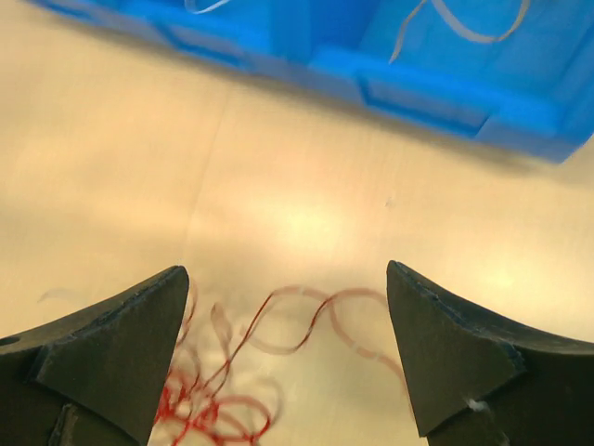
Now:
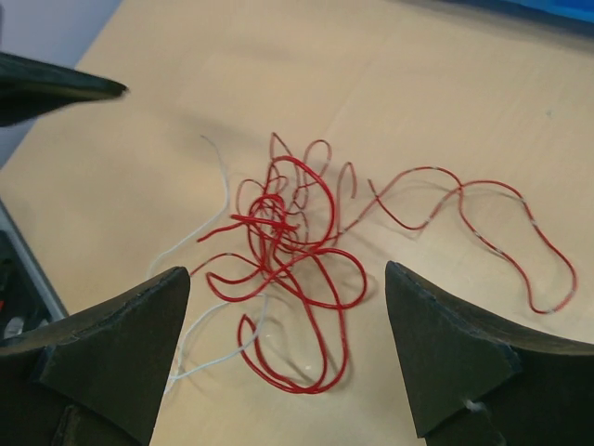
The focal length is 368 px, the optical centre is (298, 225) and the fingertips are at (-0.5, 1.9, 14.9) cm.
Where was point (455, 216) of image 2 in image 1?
[330, 329]
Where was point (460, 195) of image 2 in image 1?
[330, 307]
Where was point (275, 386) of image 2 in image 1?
out of view
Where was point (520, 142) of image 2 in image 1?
[370, 243]
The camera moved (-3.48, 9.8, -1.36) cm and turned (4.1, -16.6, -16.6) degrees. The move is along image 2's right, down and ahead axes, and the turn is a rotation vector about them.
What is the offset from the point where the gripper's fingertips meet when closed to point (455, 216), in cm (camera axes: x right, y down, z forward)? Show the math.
Match in image 1: (330, 329)
Lens distortion: small
Without the rotation = (330, 329) rotated by (-4.1, 16.6, 16.6) degrees = (405, 386)
Parallax in y = 386 - 216 = 170 px
Pixels from centre = 386 - 225 = 161 px
Depth = (focal length * move down - pixels from centre * move ahead) / parallax = (368 * 9.8 - 161 * (-1.36)) / 170 = (3606.4 - (-218.96)) / 170 = 3825.36 / 170 = 22.5 cm
Right of the camera = (x - centre x) * depth / focal length = (455 - 298) * 22.5 / 368 = 9.6 cm
Down from the camera = (y - centre y) * depth / focal length = (216 - 225) * 22.5 / 368 = -0.6 cm
From the fingertips = (right, down, depth) - fingertips = (9.6, -0.6, 22.5) - (-0.5, 1.9, 14.9) = (10.1, -2.5, 7.6) cm
If I closed now, would that point be between the fingertips? no
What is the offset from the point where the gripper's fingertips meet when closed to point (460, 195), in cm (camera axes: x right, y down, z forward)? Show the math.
Match in image 1: (330, 307)
Lens distortion: small
Without the rotation = (330, 307) rotated by (-4.1, 16.6, 16.6) degrees = (412, 363)
Parallax in y = 363 - 195 = 168 px
Pixels from centre = 363 - 225 = 138 px
Depth = (focal length * move down - pixels from centre * move ahead) / parallax = (368 * 9.8 - 138 * (-1.36)) / 168 = (3606.4 - (-187.68)) / 168 = 3794.08 / 168 = 22.6 cm
Right of the camera = (x - centre x) * depth / focal length = (460 - 298) * 22.6 / 368 = 9.9 cm
Down from the camera = (y - centre y) * depth / focal length = (195 - 225) * 22.6 / 368 = -1.8 cm
From the fingertips = (right, down, depth) - fingertips = (9.9, -1.8, 22.6) - (-0.5, 1.9, 14.9) = (10.4, -3.7, 7.7) cm
If I closed now, would that point be between the fingertips? no
